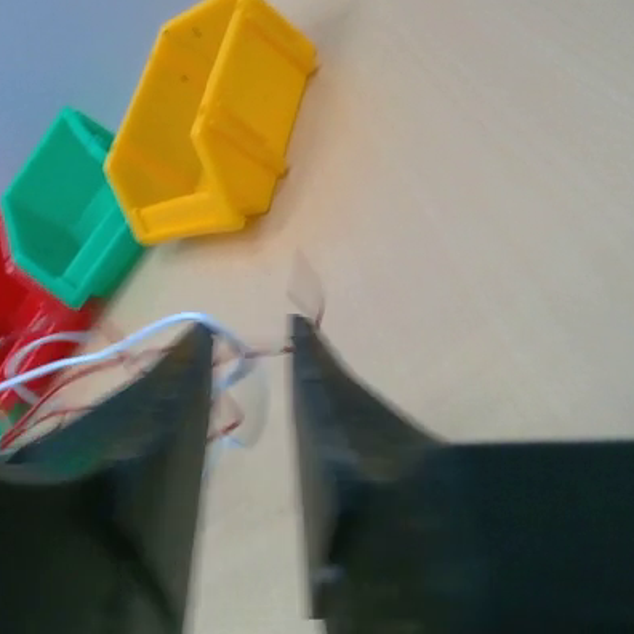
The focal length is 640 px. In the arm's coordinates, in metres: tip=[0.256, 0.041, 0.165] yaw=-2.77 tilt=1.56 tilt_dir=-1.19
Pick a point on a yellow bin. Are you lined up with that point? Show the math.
Yellow bin: at (208, 122)
Spot straight below the gripper: (540, 488)
Gap right in the image: about -0.112 m
Gap up in the image: about 0.235 m
Image right, in the arm's axes = (cos(yaw), sin(yaw)) = (cos(-2.77), sin(-2.77)) = (-0.932, -0.363)
Image up, in the arm's axes = (-sin(yaw), cos(yaw)) = (0.363, -0.932)
Move = gap right * image right + gap up * image up = -0.112 * (-0.932, -0.363) + 0.235 * (0.363, -0.932) = (0.190, -0.178) m
Goal = tip + move = (0.256, 0.041) + (0.190, -0.178) = (0.446, -0.137) m
Distance to move = sqrt(0.190^2 + (-0.178)^2) = 0.260 m
Lined up (within 0.02 m)? 0.260 >= 0.02, so no
